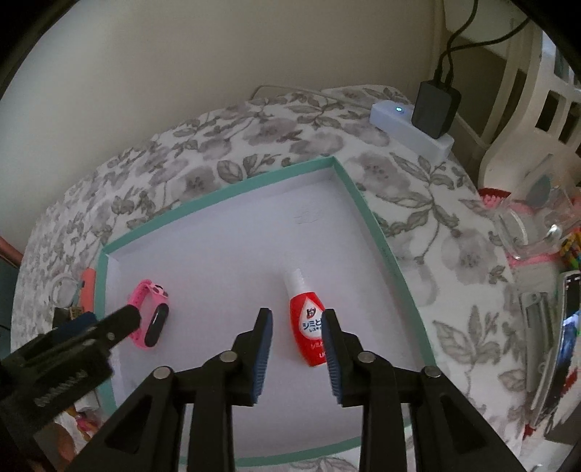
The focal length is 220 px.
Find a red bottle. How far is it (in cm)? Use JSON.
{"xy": [307, 308], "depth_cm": 15.0}
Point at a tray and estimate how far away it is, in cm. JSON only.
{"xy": [220, 253], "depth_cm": 20.1}
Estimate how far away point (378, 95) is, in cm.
29.4
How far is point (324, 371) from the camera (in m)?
0.15
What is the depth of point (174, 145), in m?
0.31
